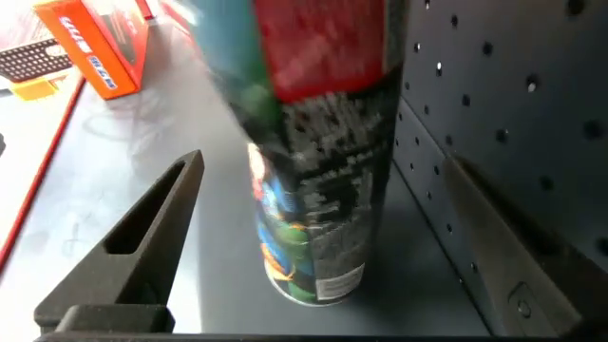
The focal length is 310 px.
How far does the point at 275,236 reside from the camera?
0.400ft

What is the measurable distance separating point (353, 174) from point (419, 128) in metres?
0.119

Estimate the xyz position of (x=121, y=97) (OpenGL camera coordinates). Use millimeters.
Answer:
(-195, 79, -333)

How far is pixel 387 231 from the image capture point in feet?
0.679

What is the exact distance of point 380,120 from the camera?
0.082 m

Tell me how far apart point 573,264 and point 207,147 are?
25.2 centimetres

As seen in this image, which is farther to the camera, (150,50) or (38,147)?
(150,50)

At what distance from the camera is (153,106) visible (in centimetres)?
31.6

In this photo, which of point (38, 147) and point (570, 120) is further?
point (38, 147)

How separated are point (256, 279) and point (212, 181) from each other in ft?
0.296

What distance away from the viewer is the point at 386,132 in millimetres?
88

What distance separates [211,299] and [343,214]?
13.0cm

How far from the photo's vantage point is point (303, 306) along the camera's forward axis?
0.602 ft

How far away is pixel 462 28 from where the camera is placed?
0.136 m

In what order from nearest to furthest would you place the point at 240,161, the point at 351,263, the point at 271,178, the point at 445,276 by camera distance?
the point at 271,178, the point at 351,263, the point at 445,276, the point at 240,161

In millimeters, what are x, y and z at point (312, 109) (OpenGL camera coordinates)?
(2, 14, -71)

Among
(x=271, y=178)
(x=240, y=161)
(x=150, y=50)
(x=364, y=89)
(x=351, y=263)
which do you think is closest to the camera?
(x=364, y=89)

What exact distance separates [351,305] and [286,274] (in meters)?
0.057

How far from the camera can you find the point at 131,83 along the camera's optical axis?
323 millimetres

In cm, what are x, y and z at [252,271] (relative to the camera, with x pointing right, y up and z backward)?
(-3.2, -6.5, -20.1)

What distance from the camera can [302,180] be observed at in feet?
0.292

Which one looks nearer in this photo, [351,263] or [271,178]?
[271,178]

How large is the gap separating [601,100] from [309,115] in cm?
8.3
